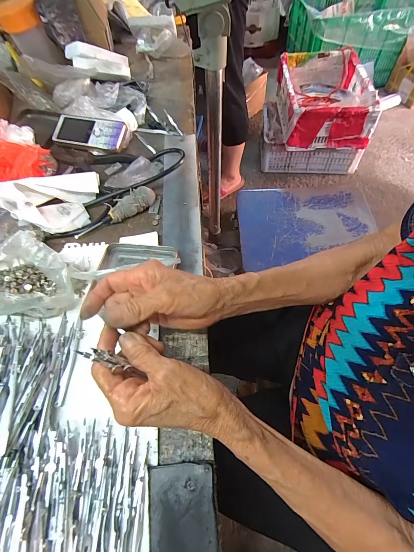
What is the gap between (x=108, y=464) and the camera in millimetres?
254

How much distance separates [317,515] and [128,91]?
64.7 centimetres

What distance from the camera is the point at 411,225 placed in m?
0.255

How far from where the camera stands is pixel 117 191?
415 millimetres

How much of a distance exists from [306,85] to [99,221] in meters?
1.405

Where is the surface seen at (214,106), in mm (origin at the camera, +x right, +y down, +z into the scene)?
(18, -408, 685)

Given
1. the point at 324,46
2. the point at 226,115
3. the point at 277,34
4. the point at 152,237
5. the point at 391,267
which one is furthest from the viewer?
the point at 277,34

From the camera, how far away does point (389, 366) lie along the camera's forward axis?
0.752ft

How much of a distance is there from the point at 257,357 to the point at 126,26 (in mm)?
854

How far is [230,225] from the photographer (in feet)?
4.102

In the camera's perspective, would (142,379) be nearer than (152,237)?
Yes

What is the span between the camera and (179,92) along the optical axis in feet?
1.942

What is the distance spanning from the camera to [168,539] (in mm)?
224

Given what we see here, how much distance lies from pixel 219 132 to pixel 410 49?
1.559 metres

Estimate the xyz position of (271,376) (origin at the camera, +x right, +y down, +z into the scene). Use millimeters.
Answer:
(108, 170, 480)

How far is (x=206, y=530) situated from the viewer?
0.226m

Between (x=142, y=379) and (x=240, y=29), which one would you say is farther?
(x=240, y=29)

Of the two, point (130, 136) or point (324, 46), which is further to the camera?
point (324, 46)

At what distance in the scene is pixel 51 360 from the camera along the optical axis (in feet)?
0.970

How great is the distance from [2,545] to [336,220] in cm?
115.8

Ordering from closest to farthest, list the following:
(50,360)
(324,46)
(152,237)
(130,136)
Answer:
(50,360) → (152,237) → (130,136) → (324,46)

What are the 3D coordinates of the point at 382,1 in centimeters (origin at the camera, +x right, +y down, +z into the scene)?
(104.8, -164.5, 170.0)

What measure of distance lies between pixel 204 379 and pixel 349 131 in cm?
127.2
